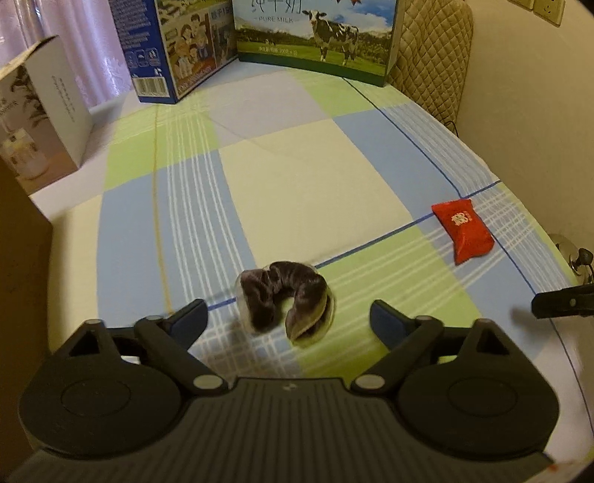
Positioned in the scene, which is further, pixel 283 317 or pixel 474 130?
pixel 474 130

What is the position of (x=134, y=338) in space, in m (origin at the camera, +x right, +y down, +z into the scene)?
(-0.054, 0.036, 0.081)

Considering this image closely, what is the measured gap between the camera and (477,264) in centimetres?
20.5

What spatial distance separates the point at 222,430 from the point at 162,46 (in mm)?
404

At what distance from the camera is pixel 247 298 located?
0.16m

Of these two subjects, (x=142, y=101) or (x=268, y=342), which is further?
(x=142, y=101)

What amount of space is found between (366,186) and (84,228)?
294mm

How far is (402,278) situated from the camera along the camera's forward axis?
0.664 feet

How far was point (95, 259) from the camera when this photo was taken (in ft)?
0.70

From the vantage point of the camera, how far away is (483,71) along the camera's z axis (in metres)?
0.55

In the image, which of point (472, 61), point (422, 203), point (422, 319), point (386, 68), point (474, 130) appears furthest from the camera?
point (474, 130)

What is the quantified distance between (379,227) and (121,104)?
0.46m

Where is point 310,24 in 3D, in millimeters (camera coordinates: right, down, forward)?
(32, -322, 334)

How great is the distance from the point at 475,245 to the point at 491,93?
2.291 feet

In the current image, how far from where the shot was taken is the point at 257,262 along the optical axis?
0.698ft

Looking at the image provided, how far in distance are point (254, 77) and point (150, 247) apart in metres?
0.32

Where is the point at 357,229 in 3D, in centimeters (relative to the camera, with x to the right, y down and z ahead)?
(5.7, -0.5, 22.8)

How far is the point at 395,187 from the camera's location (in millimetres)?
255

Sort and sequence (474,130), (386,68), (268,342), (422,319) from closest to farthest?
(422,319), (268,342), (386,68), (474,130)

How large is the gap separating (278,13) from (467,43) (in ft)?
1.91

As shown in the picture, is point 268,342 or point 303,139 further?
point 303,139

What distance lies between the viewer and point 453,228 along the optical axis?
0.702 ft

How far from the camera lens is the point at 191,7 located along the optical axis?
283 millimetres
